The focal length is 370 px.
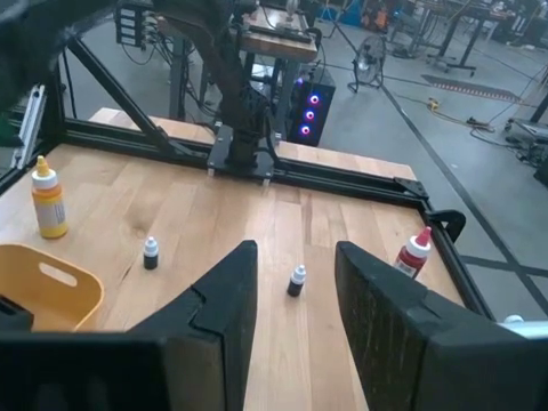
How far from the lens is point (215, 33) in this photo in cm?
43.6

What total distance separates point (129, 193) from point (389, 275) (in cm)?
59.2

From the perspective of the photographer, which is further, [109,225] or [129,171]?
[129,171]

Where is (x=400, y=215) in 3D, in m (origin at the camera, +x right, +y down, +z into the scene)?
(0.244, 0.019, 0.733)

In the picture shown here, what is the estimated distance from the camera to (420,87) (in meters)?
5.010

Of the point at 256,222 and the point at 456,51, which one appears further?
the point at 456,51

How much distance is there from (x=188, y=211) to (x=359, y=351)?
1.772 feet

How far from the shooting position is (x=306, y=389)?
15.60 inches

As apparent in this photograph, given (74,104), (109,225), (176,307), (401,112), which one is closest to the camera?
(176,307)

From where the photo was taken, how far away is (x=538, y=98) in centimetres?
425.4

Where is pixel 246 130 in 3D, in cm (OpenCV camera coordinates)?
(-5.1, -13.4, 66.5)

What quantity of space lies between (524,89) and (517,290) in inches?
144.66

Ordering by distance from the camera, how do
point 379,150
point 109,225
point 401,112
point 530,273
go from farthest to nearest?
1. point 401,112
2. point 379,150
3. point 530,273
4. point 109,225

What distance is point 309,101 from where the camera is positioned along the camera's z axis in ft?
9.132

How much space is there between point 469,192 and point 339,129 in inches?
49.41

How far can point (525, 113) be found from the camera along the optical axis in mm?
4396

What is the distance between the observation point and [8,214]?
512mm

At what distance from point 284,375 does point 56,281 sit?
26.5 centimetres

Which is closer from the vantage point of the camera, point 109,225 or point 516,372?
point 516,372

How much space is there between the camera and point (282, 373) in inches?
15.94

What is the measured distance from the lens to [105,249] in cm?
49.7

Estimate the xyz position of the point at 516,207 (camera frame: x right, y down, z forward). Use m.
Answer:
(1.927, 0.014, 3.020)

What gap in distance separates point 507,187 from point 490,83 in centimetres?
249.1
